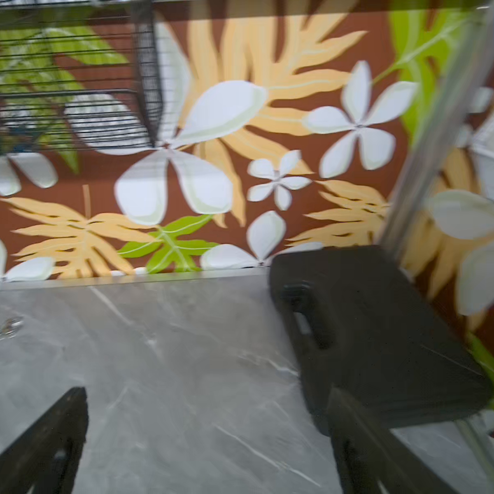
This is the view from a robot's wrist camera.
How much reach is still needed along the approach axis to get level with the seemingly low black case at pixel (378, 325) in millimetres? Roughly is fine. Write numbers in words.
Answer: Two hundred eight millimetres
Sideways distance, fingertips to the seemingly low black case at pixel (378, 325) in millimetres? Roughly is fine. Write numbers in words.
Answer: Right two hundred thirteen millimetres
